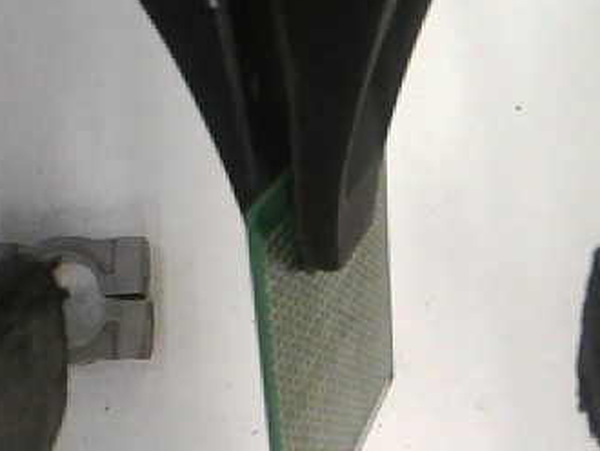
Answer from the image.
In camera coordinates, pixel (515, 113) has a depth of 310 mm.
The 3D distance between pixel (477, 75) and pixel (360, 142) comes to 191 mm.
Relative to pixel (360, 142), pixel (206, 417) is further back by 166 mm.
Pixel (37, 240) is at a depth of 309 mm.
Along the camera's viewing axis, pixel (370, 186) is 147 mm out.
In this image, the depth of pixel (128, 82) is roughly 317 mm.
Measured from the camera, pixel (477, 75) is 313 mm away.
